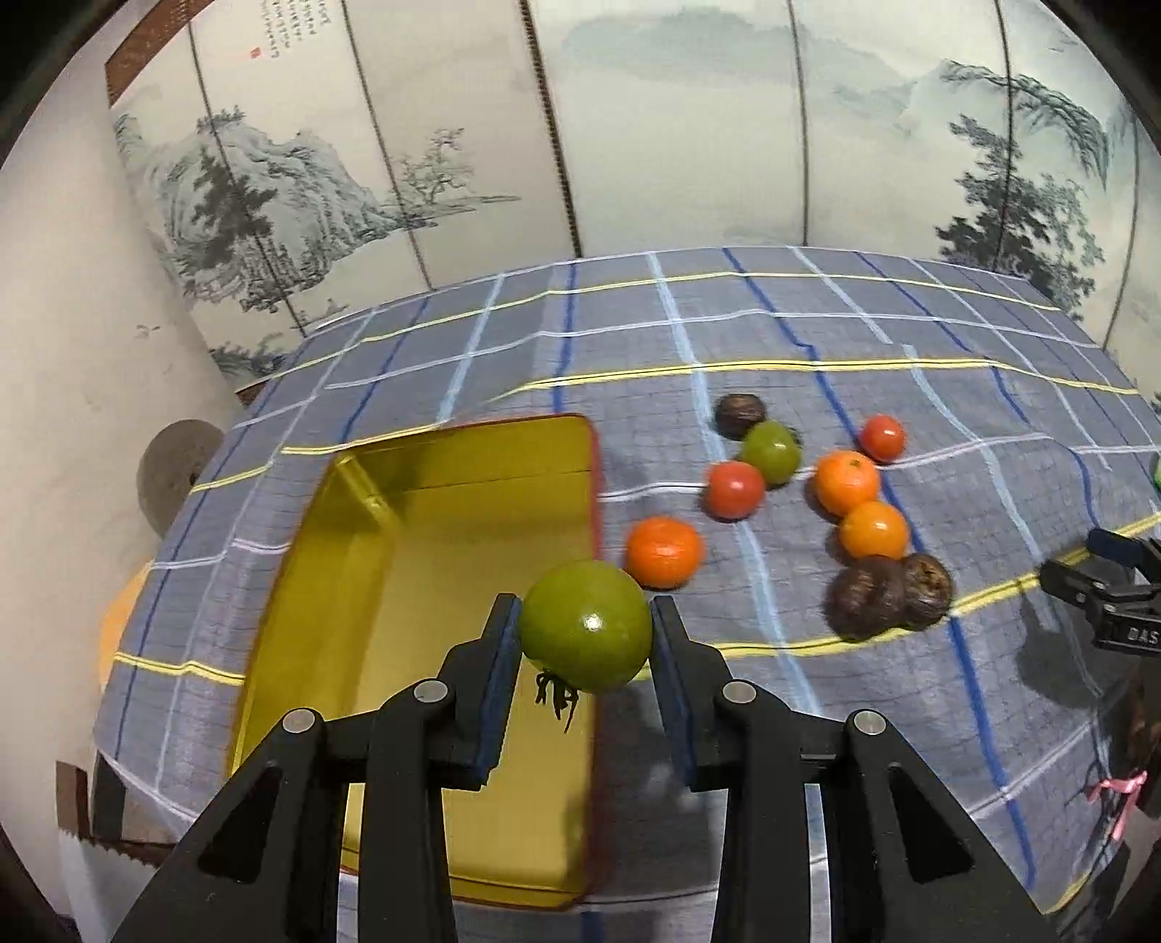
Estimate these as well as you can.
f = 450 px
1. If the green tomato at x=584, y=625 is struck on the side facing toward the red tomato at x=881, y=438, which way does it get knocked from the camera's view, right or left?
left
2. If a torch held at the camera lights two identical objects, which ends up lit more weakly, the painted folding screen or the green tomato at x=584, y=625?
the painted folding screen
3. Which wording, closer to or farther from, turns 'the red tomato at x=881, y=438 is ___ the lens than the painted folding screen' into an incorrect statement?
farther from
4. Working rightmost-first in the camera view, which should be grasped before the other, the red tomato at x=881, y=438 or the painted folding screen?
the red tomato
